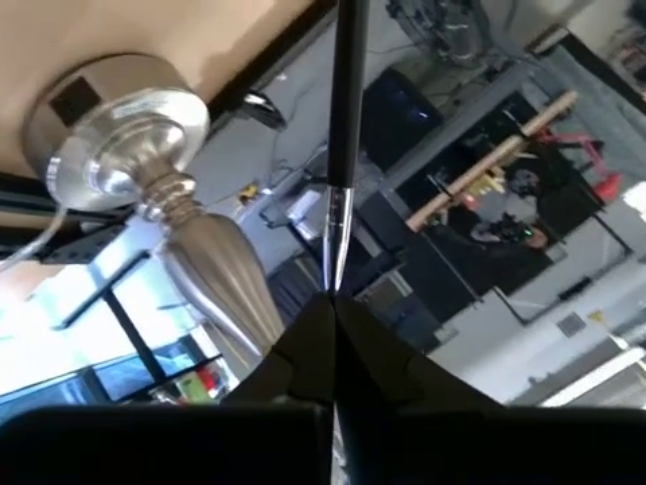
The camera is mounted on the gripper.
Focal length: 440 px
further back: the surface at (x=643, y=247) or the silver ferrule located at (x=334, y=243): The surface at (x=643, y=247)
3D dist the silver ferrule located at (x=334, y=243) to the thin dark paintbrush located at (x=338, y=123): 0.03 m
nearer to lens (the surface at (x=288, y=185) / the thin dark paintbrush located at (x=338, y=123)): The thin dark paintbrush located at (x=338, y=123)
the surface at (x=144, y=330) distance from viewpoint: 3.70 m
the surface at (x=419, y=120) depth from viewpoint: 2.63 m
